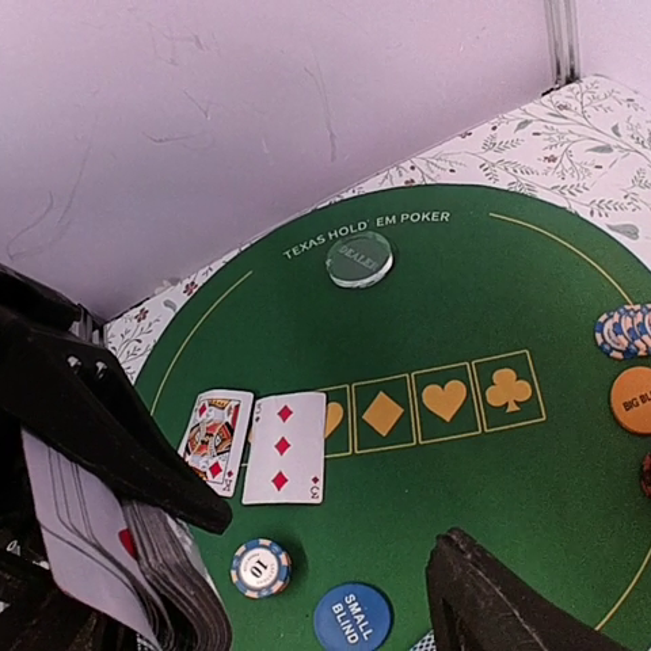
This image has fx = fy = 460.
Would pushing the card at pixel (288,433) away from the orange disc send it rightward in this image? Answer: no
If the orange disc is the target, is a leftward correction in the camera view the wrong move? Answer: yes
